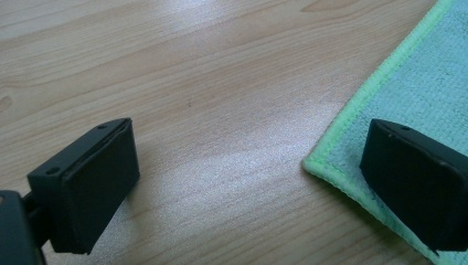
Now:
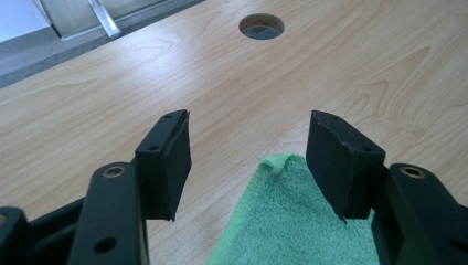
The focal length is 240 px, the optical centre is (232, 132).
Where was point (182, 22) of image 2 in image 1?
out of view
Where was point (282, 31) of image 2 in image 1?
out of view
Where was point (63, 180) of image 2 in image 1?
out of view
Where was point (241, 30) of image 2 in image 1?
out of view
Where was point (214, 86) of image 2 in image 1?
out of view
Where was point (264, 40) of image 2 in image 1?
out of view
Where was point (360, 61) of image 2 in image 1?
out of view
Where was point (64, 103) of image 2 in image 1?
out of view
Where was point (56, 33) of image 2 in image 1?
out of view
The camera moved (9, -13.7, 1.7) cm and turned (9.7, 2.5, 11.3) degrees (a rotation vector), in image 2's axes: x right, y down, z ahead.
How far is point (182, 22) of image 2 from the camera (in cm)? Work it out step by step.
Match in image 1: out of view, so can't triangulate
Depth ≈ 26.7 cm
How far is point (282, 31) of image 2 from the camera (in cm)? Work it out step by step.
Match in image 1: out of view, so can't triangulate
Depth ≈ 25.8 cm
